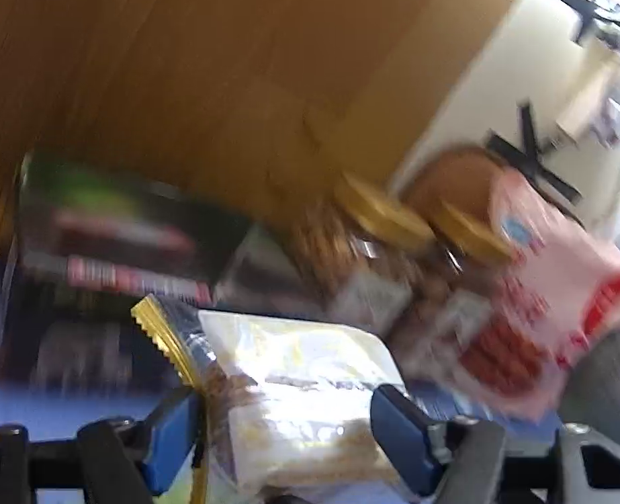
Please report the distance between the lens and the point at (x=185, y=89). Give it in inches. Roughly is fine.
Answer: 13 in
camera to the point at (x=100, y=265) distance pls
Give it in inches. Roughly is fine.
Answer: 10 in
Range to the point at (x=129, y=137)? Give it in inches. Roughly is fine.
Answer: 13 in
In this picture, how far from the camera is the point at (x=289, y=39)? Give it in inches. Roughly is fine.
Answer: 13 in
Which is the closer of the two, the point at (x=531, y=242) or the point at (x=90, y=166)?
Answer: The point at (x=90, y=166)
